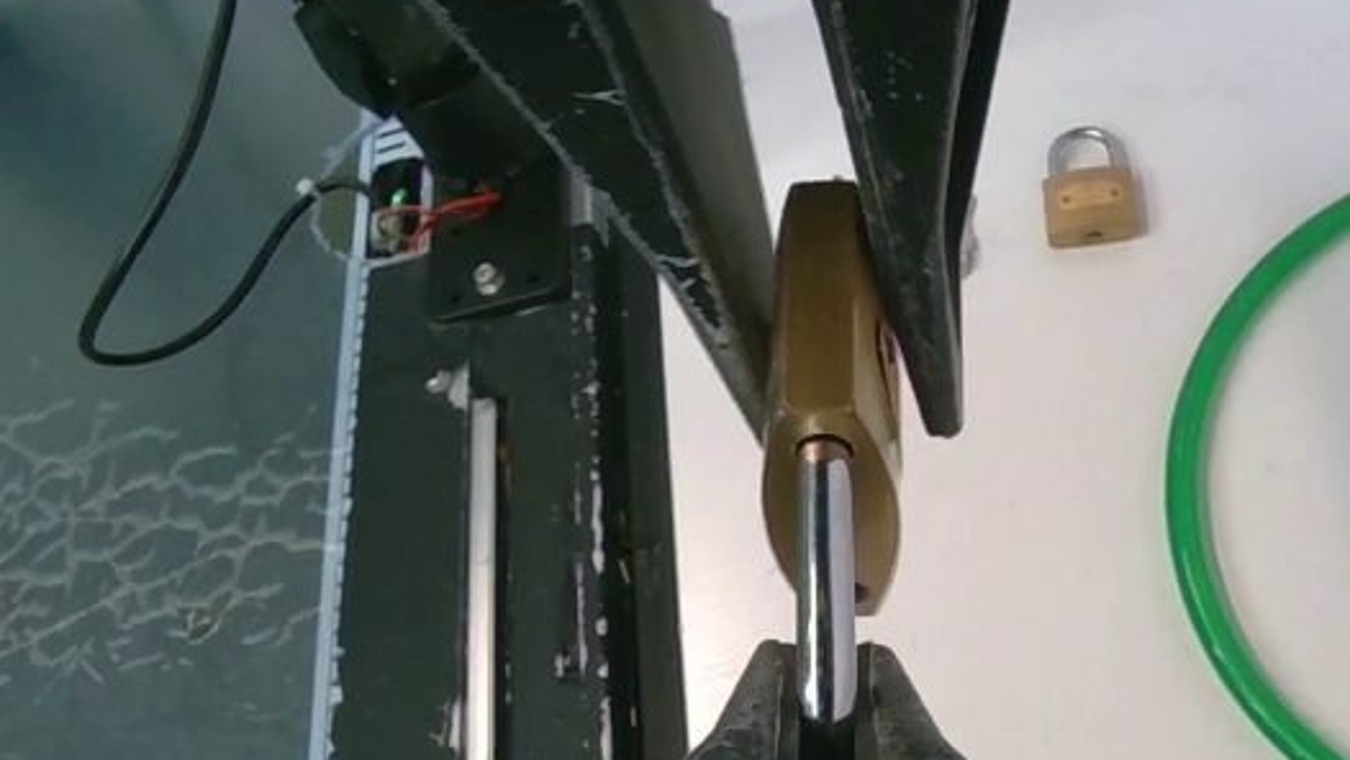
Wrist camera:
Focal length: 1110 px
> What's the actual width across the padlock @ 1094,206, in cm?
approximately 3.9 cm
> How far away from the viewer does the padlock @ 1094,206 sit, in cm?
approximately 45.5 cm
